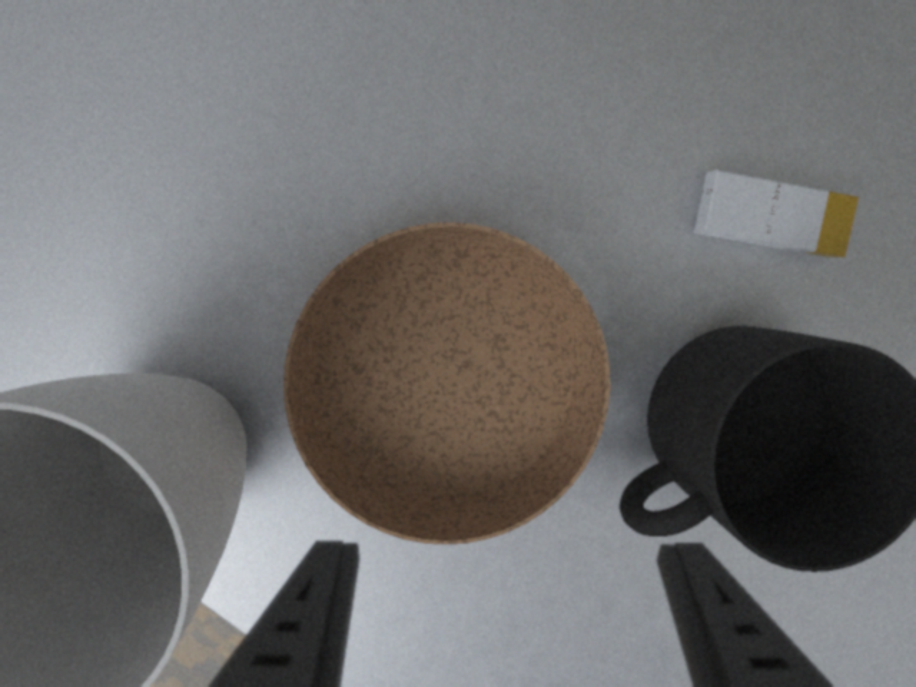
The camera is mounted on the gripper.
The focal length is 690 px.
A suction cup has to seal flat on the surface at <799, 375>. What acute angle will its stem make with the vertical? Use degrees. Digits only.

0

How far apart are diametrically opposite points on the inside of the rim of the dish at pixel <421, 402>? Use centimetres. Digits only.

12.2

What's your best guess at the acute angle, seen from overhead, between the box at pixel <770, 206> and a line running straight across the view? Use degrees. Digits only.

10

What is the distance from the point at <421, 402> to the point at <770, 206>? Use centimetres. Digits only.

17.0

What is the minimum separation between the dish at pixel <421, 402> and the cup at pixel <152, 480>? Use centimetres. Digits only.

2.0

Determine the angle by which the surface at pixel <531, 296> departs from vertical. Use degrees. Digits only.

90

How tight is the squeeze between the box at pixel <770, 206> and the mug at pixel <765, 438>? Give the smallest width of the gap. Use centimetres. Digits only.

3.5

